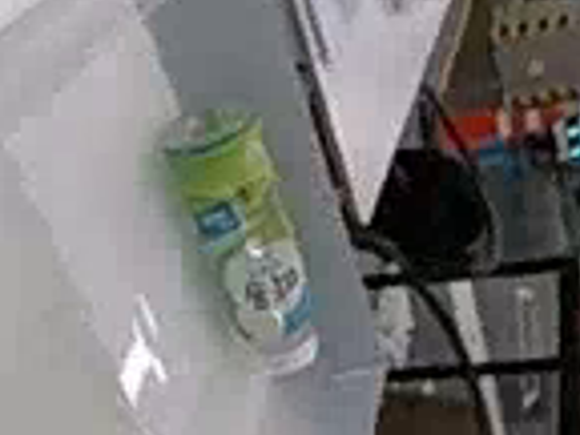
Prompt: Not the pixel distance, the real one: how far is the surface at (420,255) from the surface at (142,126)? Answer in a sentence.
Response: A string stretched from the surface at (420,255) to the surface at (142,126) would measure 142.1 cm.

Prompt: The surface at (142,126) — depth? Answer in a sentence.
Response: The distance between the lens and the surface at (142,126) is 51.6 cm.

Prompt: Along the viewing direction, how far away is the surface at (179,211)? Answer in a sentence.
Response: The distance between the lens and the surface at (179,211) is 54.3 cm.

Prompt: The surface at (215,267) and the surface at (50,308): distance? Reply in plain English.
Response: Straight-line distance, the surface at (215,267) to the surface at (50,308): 25.4 cm.

